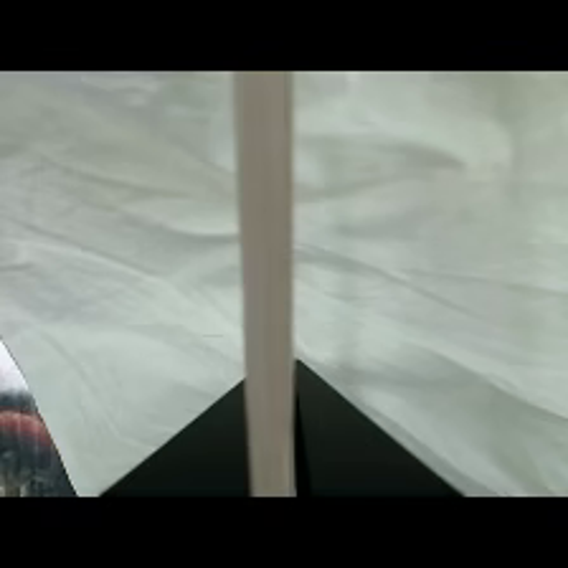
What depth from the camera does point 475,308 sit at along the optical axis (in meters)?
0.206

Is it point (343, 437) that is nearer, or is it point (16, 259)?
point (343, 437)

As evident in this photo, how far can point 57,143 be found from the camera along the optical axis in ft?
0.739

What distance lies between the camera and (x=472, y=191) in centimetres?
20.0

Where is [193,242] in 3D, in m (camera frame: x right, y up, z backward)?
(-0.026, 0.019, -0.221)

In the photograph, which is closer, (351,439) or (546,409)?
(351,439)

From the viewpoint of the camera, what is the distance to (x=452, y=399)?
0.211 meters

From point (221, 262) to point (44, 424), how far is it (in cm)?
9.6

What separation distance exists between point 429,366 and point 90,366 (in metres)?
0.126

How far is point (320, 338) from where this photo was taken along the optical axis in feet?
0.708

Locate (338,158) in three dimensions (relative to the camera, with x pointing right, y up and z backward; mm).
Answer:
(25, 46, -206)

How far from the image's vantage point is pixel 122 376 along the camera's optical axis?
23.3 cm

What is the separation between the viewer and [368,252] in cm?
20.9

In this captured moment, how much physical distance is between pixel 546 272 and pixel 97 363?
16.4cm

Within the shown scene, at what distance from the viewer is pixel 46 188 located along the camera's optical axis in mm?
228

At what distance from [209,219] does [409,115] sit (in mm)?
77

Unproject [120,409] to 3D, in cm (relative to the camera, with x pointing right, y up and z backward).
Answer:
(-5.6, -4.5, -23.5)

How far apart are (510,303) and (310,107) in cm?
9.4

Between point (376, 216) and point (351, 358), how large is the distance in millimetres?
50

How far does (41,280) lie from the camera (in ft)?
0.760

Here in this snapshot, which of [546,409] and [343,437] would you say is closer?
[343,437]
